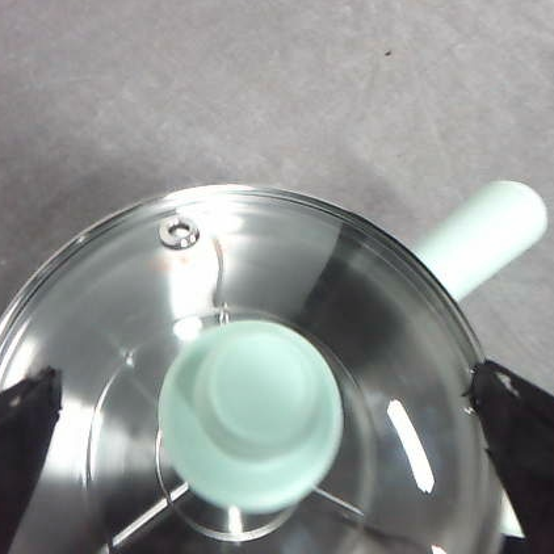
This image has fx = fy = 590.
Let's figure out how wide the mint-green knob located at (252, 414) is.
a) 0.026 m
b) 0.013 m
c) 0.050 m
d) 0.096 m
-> c
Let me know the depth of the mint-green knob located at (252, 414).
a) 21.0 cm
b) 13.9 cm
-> b
